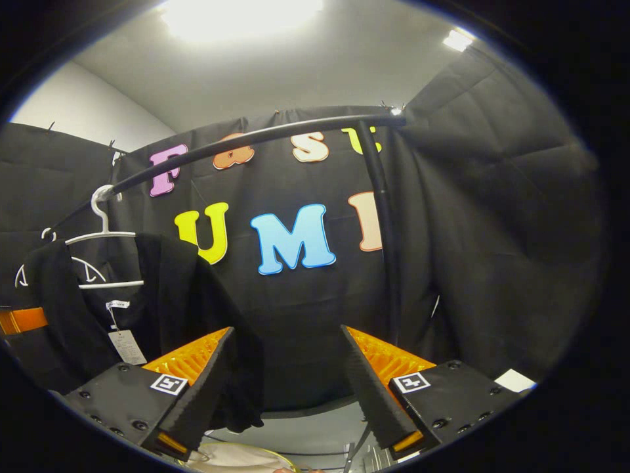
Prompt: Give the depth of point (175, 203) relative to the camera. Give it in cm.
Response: 89.2

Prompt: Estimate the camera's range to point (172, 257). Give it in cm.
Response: 27.2

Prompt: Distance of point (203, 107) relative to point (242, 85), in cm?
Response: 73.5

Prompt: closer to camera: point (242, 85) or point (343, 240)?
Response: point (343, 240)

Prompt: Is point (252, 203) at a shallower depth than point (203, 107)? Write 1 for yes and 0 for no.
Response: 1

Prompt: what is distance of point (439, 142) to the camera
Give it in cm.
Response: 75.4

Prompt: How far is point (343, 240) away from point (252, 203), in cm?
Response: 44.6

